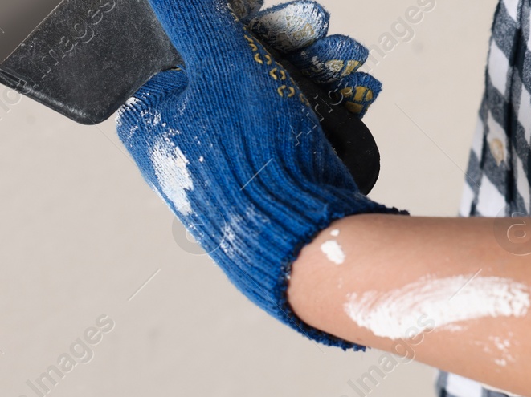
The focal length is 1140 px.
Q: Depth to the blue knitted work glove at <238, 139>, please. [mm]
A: 466 mm
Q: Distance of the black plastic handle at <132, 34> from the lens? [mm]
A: 511 mm
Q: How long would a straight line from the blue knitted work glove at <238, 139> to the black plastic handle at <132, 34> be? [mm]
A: 82 mm
